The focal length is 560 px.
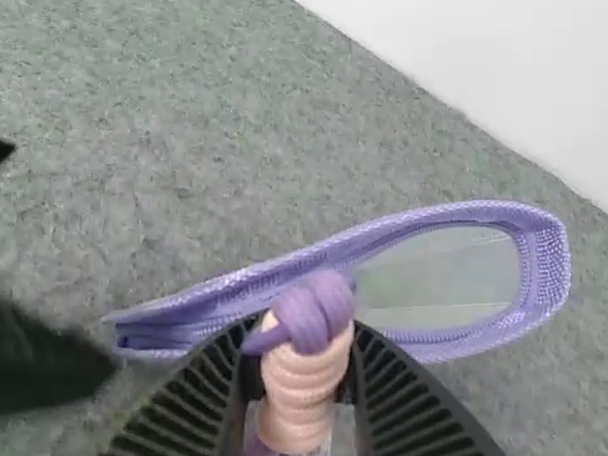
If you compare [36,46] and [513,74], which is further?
[513,74]

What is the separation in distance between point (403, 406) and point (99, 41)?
0.398m

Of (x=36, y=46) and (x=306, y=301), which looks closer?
(x=306, y=301)

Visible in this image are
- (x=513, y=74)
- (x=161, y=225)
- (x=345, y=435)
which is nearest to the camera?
(x=345, y=435)

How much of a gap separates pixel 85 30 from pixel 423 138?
0.274 metres

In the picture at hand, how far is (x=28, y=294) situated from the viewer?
316mm

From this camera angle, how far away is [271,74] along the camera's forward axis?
0.458m

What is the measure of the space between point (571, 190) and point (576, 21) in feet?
0.513

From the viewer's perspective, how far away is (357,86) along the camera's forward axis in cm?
48.3

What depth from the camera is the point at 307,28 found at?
0.501 meters

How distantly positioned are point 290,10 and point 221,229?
239mm

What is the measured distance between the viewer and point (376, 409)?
0.097 m

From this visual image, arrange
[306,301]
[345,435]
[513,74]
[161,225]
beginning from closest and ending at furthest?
1. [306,301]
2. [345,435]
3. [161,225]
4. [513,74]

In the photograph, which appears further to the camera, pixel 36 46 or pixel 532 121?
pixel 532 121

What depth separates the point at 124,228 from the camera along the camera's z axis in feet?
1.155

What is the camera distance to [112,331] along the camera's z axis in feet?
1.048

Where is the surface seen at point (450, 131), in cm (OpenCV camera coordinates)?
(12.9, -8.5, 49.1)

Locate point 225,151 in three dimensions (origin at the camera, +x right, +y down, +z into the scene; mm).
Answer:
(-56, -54, 405)

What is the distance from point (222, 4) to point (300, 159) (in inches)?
6.41

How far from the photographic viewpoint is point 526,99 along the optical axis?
472mm

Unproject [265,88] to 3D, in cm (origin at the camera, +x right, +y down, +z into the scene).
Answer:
(-3.0, -11.1, 44.9)

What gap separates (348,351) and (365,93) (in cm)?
39.6

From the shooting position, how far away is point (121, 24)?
43.5 cm
